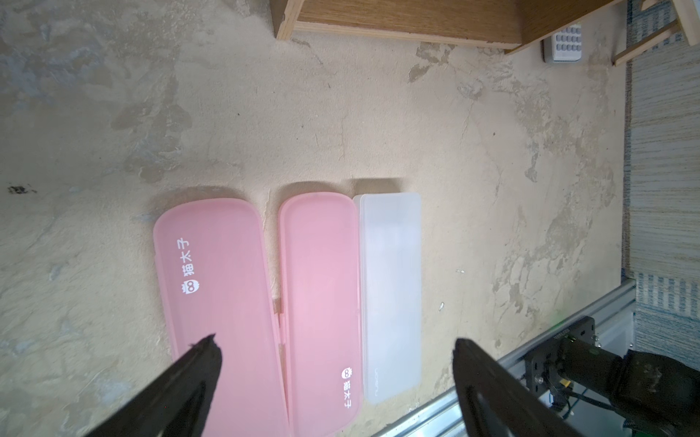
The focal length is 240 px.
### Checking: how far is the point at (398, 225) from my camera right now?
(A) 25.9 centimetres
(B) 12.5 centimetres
(A)

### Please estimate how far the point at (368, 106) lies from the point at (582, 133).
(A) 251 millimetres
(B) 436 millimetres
(B)

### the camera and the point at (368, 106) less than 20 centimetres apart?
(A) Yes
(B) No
(B)

